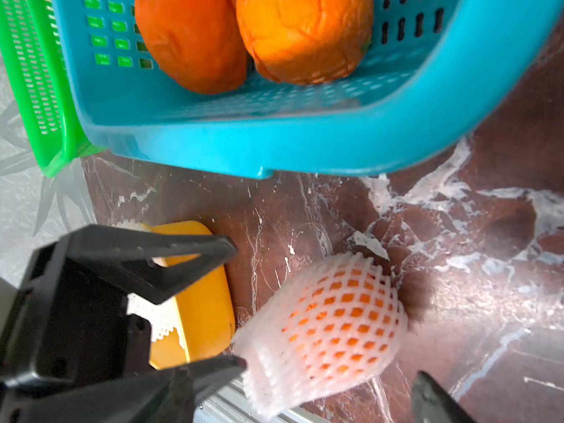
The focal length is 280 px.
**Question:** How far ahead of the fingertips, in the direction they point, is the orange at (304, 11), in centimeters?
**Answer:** 7.6 cm

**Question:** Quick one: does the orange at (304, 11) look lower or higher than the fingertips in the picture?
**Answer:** higher

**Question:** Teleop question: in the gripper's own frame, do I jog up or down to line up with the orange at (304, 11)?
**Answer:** up

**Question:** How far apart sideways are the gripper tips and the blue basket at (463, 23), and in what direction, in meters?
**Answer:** 0.025 m right

